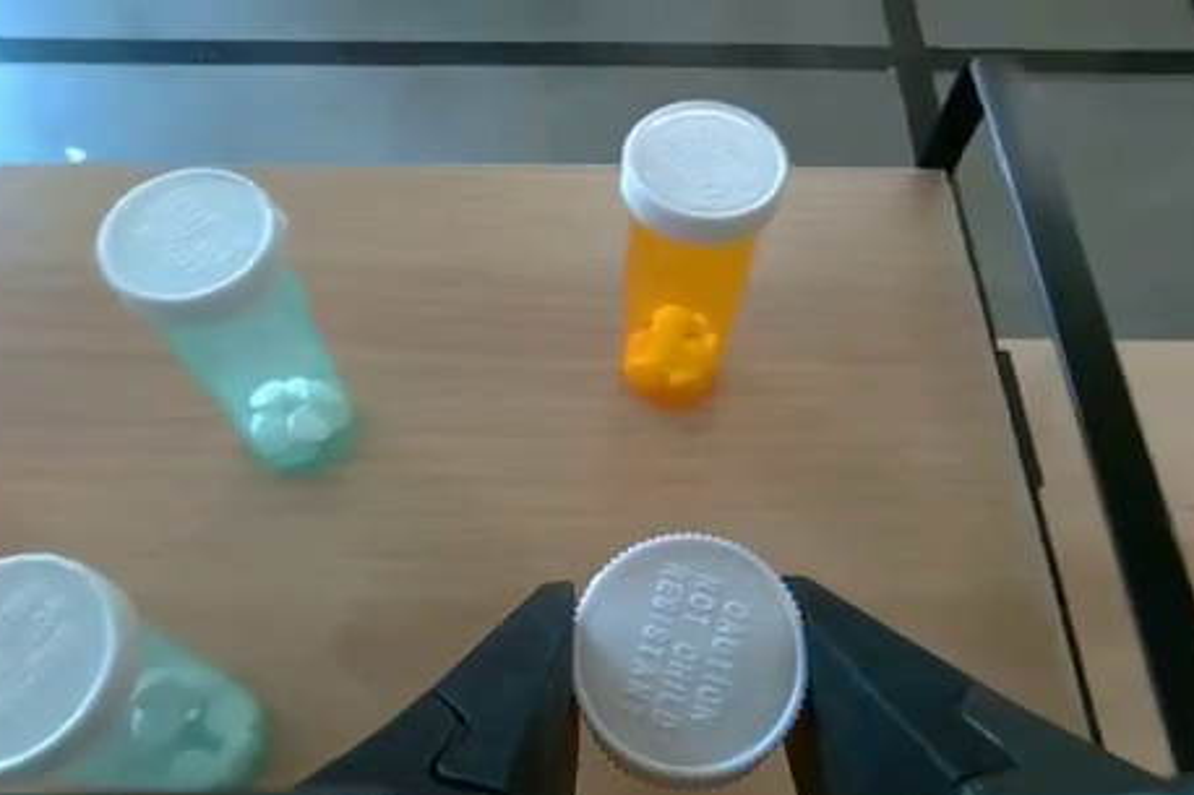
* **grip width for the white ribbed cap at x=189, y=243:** 2.7cm
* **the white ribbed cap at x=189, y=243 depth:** 12.7cm
